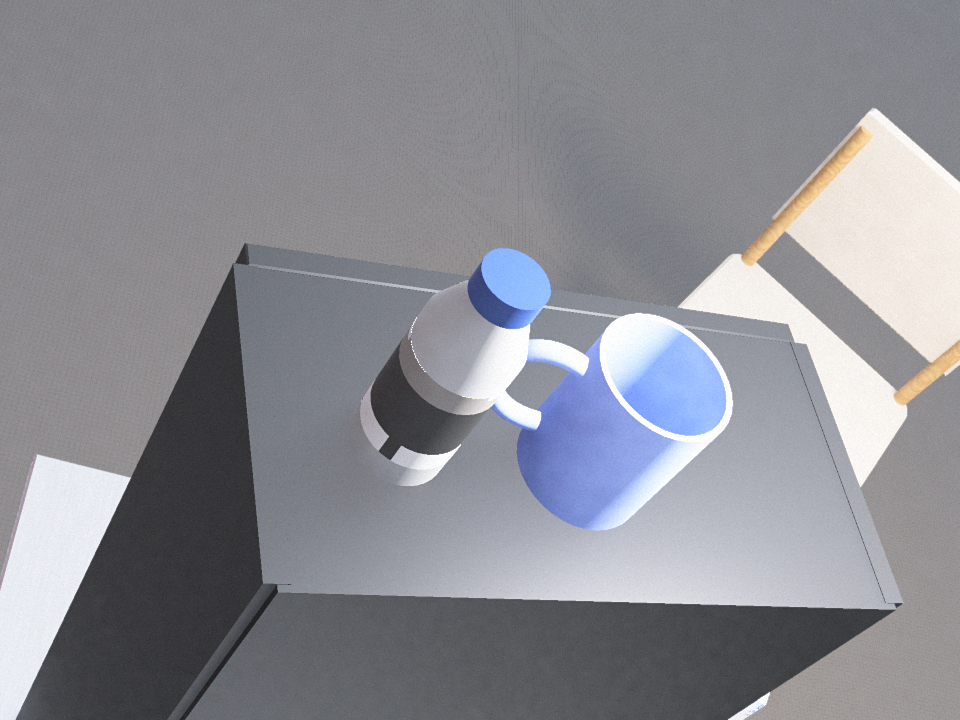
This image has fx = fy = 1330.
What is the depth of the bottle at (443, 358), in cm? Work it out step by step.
Physical size ≈ 4.6 cm
Edges: (408, 331), (496, 400)
Size in the image = sqrt((496 - 408)^2 + (400 - 331)^2) = 112 px
Depth = focal length * physical size / size in the image = 1330 * 4.6 / 112 = 54.6 cm
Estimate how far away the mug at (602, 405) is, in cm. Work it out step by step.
Physical size ≈ 10.2 cm
Edges: (524, 480), (685, 329)
Size in the image = sqrt((685 - 524)^2 + (480 - 329)^2) = 221 px
Depth = focal length * physical size / size in the image = 1330 * 10.2 / 221 = 61.4 cm
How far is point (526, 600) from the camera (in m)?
0.584
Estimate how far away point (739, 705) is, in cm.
77.1
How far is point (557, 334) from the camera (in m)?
0.687
